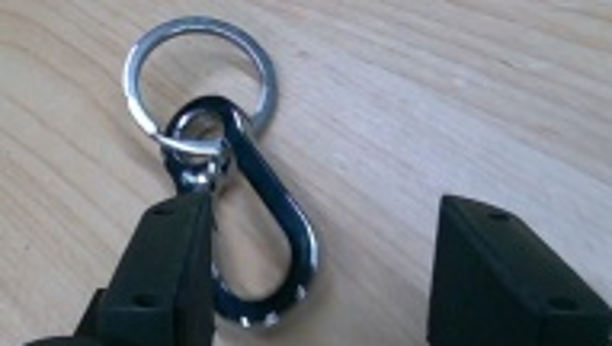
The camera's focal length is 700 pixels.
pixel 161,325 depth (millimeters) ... 71
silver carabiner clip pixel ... 257,235
